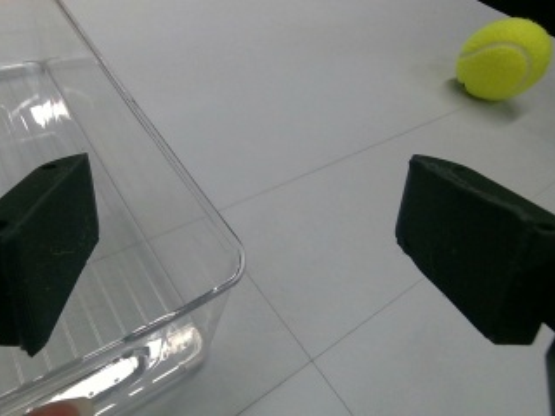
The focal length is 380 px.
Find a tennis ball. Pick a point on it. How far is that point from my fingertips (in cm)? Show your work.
Where the fingertips would meet: pixel (240, 191), depth ≈ 10.8 cm
Tennis ball: pixel (503, 61), depth ≈ 30.5 cm
Forward = object depth − fingertip depth = 30.5 − 10.8 = 19.7 cm
Right of the fingertips ≈ 22.4 cm
Down from the fingertips ≈ -11.5 cm
Straight-line distance = √(forward² + right² + down²) = √(19.7² + 22.4² + (-11.5)²) = 32.0 cm
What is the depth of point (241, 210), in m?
0.21
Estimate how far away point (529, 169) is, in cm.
28.9
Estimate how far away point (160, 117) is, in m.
0.26
